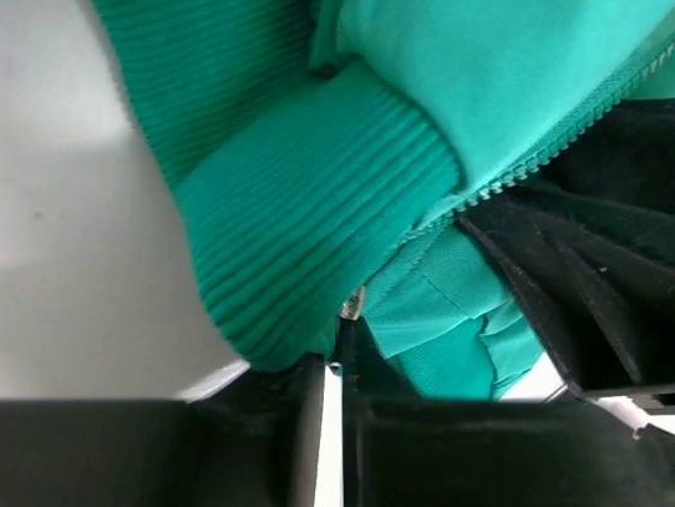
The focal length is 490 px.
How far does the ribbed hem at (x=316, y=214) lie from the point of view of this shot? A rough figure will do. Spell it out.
three inches
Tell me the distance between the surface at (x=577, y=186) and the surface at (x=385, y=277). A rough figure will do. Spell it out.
three inches
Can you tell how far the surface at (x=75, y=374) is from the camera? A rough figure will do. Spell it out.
four inches
